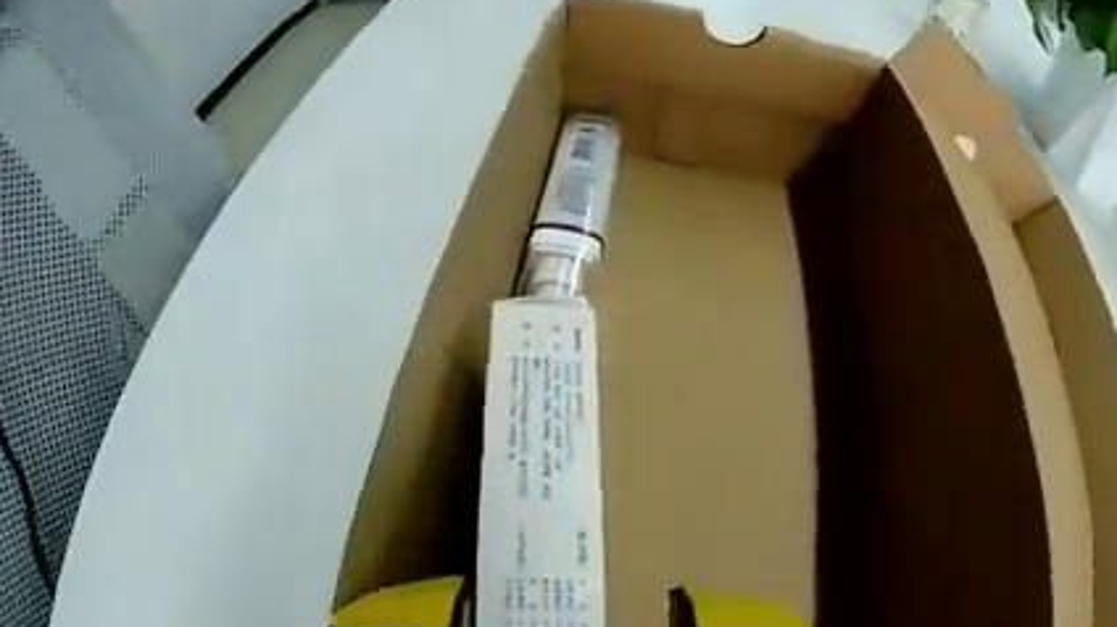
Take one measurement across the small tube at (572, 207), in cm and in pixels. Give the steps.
Real span ~ 2.7 cm
Opposite edges: (541, 199), (607, 216)
Span in pixels = sqrt((607 - 541)**2 + (216 - 199)**2) = 68 px
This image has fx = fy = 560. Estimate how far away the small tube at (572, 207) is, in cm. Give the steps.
Depth = focal length * real span / span in pixels = 560 * 2.7 / 68 = 22.2 cm
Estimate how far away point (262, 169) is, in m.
0.27
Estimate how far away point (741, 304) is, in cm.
23.2
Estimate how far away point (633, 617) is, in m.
0.16
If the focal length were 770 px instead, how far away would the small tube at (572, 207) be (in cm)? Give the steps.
Depth = focal length * real span / span in pixels = 770 * 2.7 / 68 = 30.6 cm
